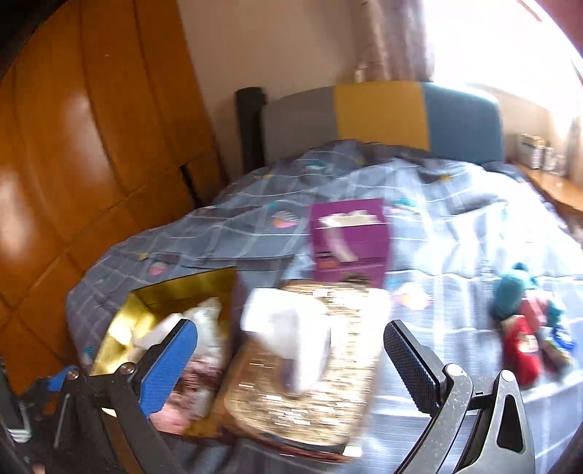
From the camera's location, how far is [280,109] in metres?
0.897

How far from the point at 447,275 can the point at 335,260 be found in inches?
8.83

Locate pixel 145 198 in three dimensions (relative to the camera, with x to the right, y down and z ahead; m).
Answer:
(-0.727, -0.285, 0.941)

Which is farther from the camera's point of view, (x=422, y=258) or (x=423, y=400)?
(x=422, y=258)

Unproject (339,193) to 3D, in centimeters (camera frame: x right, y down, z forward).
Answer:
(13.3, -16.2, 56.6)

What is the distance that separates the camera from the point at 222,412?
0.465ft

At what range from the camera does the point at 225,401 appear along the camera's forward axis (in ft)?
0.482

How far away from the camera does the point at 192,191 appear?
1.221 m

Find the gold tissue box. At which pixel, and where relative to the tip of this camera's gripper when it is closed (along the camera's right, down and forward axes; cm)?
(310, 383), offset (1.4, 5.8, 1.6)

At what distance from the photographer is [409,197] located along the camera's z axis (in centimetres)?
53.4

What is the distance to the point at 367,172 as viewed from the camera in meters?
0.599

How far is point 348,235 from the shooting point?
245mm

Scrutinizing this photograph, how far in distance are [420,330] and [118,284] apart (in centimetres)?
75.6

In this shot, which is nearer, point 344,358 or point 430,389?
point 430,389

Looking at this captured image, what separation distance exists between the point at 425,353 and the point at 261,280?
13.71 inches

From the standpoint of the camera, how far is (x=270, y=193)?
680 mm

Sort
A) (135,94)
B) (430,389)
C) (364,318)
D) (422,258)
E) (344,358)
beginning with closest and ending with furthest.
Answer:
1. (430,389)
2. (344,358)
3. (364,318)
4. (422,258)
5. (135,94)

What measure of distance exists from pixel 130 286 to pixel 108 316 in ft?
0.383
